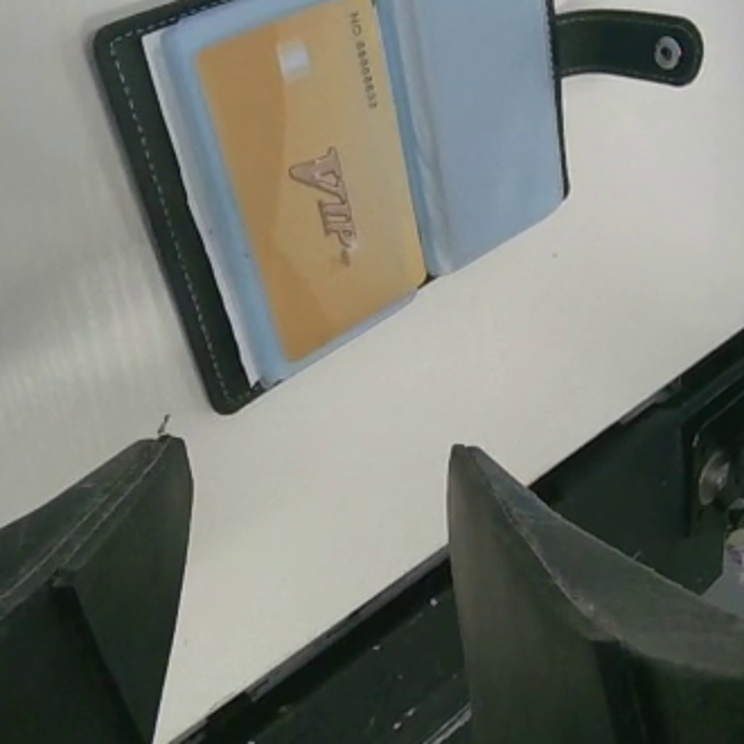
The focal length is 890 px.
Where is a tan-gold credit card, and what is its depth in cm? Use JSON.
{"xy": [298, 89], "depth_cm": 21.8}
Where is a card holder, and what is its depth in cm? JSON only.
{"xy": [339, 122], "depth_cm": 22.9}
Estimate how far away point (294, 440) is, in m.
0.263
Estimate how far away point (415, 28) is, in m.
0.239
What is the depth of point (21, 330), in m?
0.199
